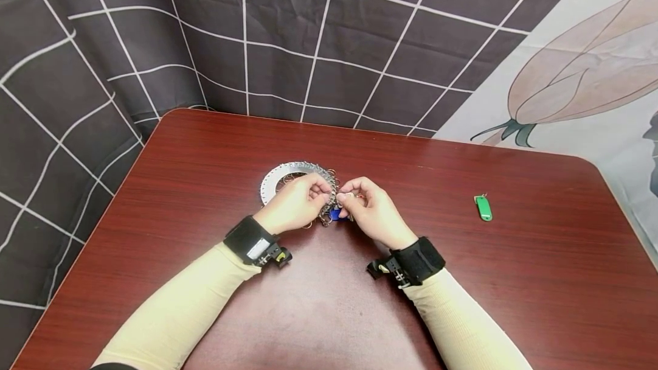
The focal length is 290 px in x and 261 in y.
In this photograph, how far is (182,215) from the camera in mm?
491

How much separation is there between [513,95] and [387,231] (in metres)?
0.39

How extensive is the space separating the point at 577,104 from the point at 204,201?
2.368ft

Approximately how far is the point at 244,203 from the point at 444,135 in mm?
472

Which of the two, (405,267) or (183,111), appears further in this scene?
(183,111)

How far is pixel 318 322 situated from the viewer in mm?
436

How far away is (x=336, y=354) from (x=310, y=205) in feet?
0.78

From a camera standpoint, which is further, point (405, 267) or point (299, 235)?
point (299, 235)

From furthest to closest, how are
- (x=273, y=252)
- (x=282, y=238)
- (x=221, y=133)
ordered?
1. (x=221, y=133)
2. (x=282, y=238)
3. (x=273, y=252)

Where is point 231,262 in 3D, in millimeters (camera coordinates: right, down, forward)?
(-131, 115, 377)

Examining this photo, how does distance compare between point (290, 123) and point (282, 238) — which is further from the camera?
point (290, 123)

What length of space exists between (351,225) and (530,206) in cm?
36.7

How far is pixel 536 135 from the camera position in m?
0.65

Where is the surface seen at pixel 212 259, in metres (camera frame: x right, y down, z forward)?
(-0.153, 0.107, 0.368)

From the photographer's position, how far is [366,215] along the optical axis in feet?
1.46

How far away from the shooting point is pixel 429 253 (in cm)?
41.0

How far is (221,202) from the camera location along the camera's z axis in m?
0.52

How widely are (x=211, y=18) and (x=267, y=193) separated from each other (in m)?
0.34

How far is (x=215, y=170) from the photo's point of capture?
0.55 metres

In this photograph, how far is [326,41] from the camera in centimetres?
47.1

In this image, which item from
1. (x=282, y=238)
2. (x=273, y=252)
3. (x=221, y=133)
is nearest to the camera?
(x=273, y=252)

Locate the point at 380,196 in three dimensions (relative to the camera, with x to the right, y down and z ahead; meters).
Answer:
(0.079, 0.019, 0.451)

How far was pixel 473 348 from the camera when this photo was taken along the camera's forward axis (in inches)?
14.53
